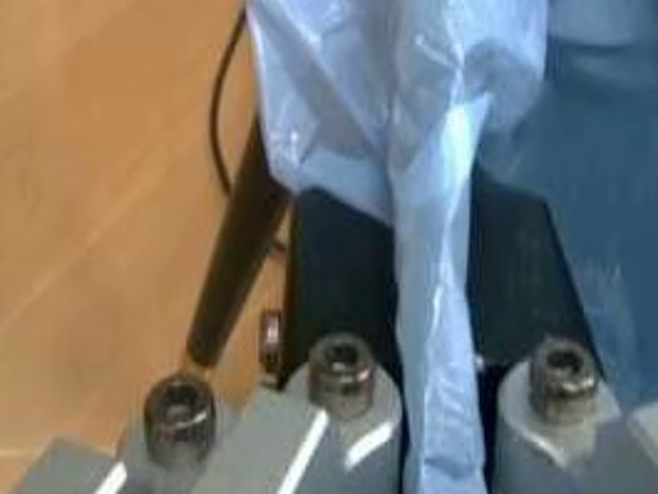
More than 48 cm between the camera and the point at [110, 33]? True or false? true
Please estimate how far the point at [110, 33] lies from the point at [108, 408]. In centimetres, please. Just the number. 31
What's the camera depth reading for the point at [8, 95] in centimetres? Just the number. 76
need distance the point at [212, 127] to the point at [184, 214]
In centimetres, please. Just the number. 8
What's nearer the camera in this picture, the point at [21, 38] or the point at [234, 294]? point at [234, 294]
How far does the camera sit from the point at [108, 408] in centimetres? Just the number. 67
